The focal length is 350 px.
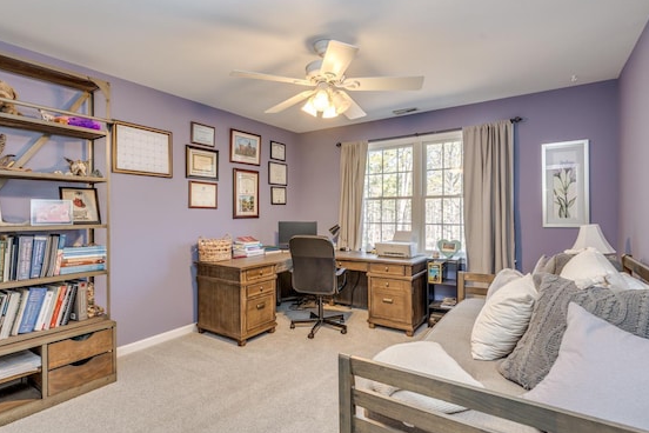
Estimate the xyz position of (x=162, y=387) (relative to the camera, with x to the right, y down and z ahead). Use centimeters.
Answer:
(-116, 123, 244)

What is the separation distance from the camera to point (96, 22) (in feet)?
7.04

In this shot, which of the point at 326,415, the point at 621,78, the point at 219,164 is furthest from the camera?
the point at 219,164

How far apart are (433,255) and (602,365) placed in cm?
310

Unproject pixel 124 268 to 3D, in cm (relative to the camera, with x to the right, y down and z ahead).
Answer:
(-179, 47, 303)

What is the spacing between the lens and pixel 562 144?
348 cm

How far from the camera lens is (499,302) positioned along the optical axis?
5.83ft

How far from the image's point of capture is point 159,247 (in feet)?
10.9

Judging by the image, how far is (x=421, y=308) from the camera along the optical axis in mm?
3821

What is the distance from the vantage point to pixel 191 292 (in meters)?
3.62

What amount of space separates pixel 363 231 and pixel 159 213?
256 cm

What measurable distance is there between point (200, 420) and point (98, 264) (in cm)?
137

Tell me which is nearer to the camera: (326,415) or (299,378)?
(326,415)

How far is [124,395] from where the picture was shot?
233 cm

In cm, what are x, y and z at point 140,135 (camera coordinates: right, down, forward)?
(-172, -75, 318)

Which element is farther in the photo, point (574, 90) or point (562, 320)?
point (574, 90)

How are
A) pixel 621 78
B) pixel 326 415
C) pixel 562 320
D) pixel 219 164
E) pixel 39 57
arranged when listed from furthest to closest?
pixel 219 164 → pixel 621 78 → pixel 39 57 → pixel 326 415 → pixel 562 320

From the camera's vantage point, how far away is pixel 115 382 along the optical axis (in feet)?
8.18

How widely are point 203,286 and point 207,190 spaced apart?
3.45 ft

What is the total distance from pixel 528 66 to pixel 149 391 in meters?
3.86

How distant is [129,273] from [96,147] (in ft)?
3.70

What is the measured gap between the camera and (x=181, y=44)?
7.99ft

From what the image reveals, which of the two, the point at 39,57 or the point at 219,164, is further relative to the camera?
the point at 219,164
